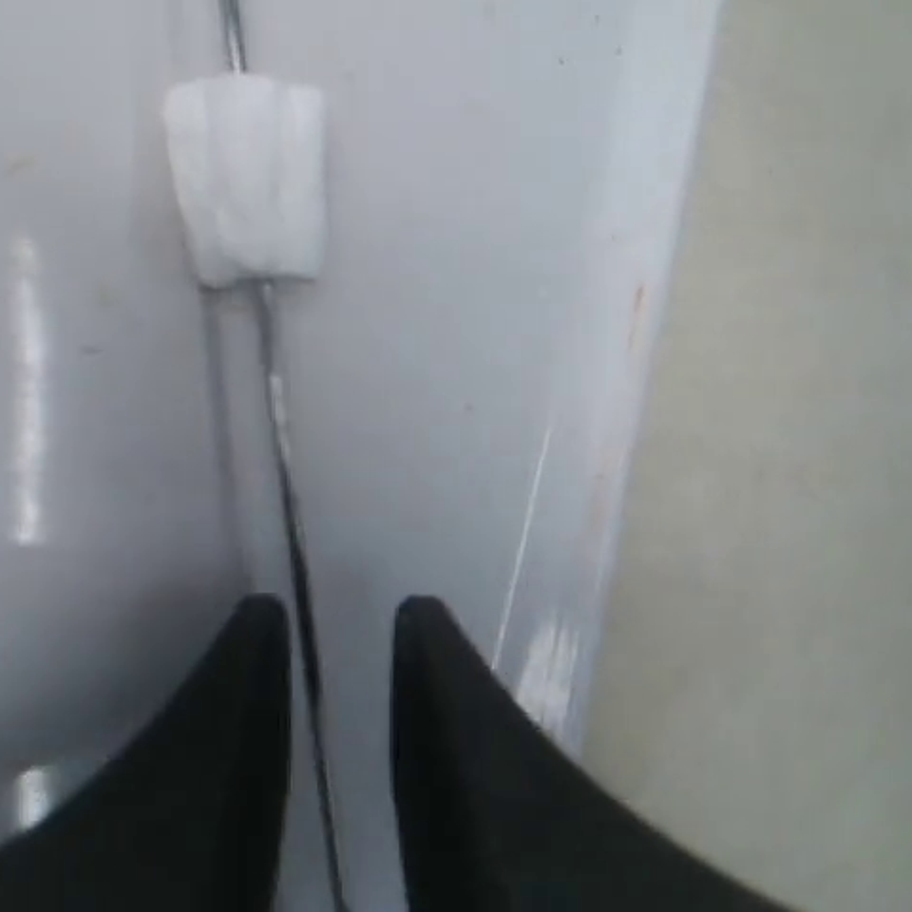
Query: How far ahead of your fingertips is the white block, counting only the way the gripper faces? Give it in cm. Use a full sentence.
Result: The remaining forward travel before the fingers are even with the white block is 3.4 cm.
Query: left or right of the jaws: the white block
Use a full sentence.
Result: Compared with the jaws, the white block is off to the left.
